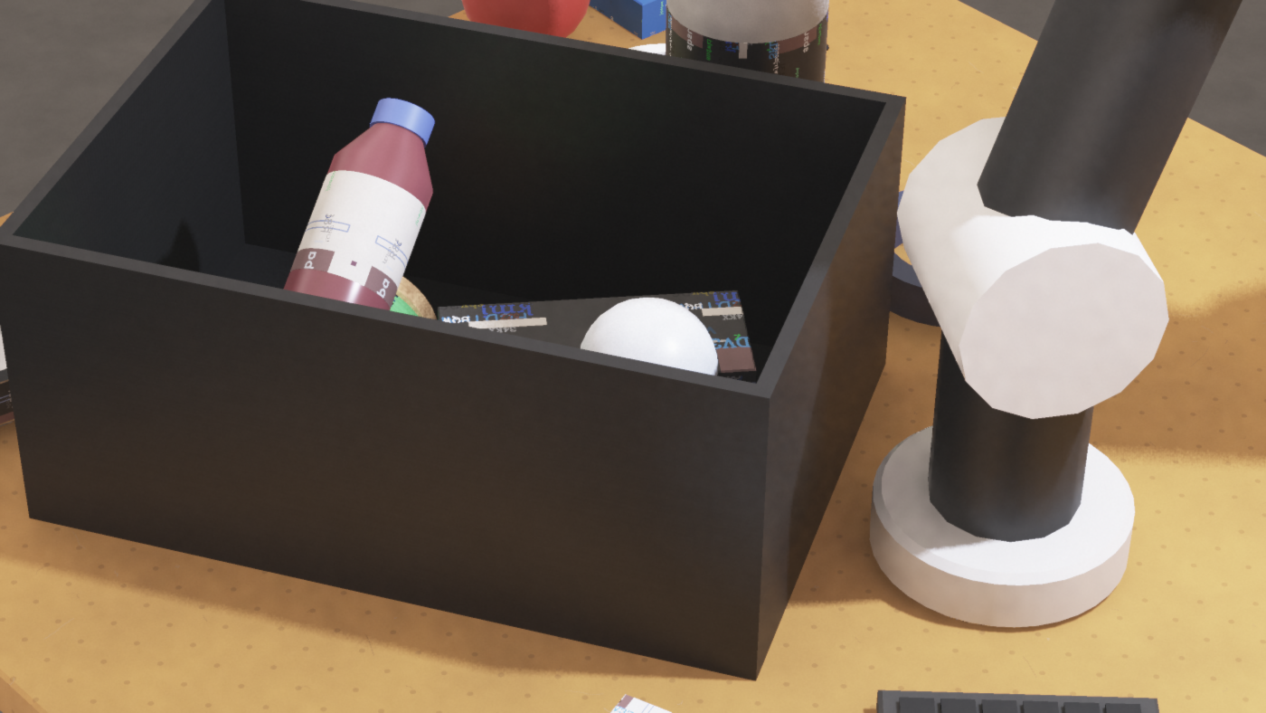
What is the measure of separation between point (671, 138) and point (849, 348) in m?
0.157

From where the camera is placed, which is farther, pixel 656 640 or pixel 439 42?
pixel 439 42

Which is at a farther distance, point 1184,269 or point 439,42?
point 1184,269

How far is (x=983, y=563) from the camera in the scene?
140.2 cm

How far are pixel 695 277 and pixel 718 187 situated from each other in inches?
2.42

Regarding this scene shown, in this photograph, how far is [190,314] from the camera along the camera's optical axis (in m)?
1.360

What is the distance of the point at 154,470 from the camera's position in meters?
1.428

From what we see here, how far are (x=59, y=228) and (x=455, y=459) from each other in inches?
9.20

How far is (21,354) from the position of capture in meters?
1.409

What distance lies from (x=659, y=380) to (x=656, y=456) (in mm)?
44

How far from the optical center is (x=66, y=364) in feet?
4.605

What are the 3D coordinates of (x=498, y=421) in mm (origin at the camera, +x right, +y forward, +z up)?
(-61, 1340, -30)

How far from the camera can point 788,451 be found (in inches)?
53.20

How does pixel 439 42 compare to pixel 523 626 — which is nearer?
pixel 523 626

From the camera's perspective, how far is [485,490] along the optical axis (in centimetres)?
136.8

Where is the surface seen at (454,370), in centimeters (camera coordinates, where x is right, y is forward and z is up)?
(-8.1, 133.0, -0.6)

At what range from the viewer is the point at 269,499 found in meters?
1.415
